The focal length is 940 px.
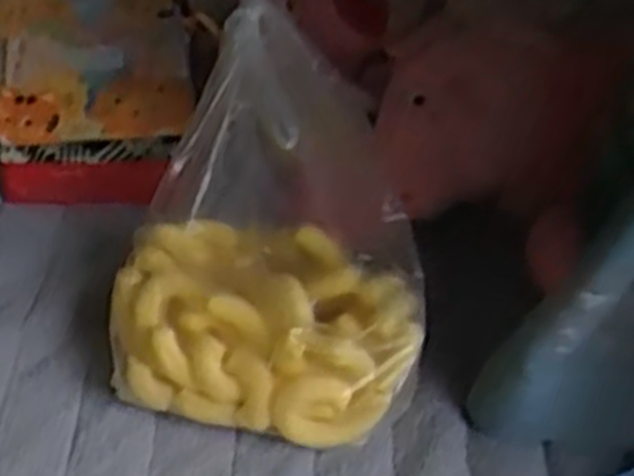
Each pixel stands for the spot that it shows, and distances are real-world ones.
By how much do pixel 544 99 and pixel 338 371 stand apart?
365 mm

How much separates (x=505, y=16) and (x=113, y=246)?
46.2cm

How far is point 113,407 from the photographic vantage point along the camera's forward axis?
881 mm

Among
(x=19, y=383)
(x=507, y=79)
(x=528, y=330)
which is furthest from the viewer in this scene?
(x=507, y=79)

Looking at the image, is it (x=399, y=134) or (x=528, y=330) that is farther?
(x=399, y=134)

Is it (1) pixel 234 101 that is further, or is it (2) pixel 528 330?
(1) pixel 234 101

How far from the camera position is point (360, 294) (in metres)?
0.878

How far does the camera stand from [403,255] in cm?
85.8

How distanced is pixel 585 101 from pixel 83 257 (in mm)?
531

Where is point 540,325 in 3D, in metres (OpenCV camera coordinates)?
(0.181, 0.072, 0.794)

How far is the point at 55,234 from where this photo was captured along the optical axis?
3.305ft

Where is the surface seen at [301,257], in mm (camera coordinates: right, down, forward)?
(-16, 18, 894)

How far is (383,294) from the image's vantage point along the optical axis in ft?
2.839

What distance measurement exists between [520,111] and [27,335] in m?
0.553

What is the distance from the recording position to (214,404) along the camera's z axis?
0.845 m

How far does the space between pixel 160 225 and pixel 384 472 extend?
0.309m

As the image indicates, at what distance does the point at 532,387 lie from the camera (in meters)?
0.862

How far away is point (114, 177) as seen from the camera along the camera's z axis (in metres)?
1.022

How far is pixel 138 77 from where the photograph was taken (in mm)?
1069

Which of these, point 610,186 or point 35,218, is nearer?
point 610,186

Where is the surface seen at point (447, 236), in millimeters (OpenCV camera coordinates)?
(134, -1, 1006)

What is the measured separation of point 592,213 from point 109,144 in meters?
0.500

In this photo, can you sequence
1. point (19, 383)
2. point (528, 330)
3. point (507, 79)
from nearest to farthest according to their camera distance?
point (528, 330) < point (19, 383) < point (507, 79)
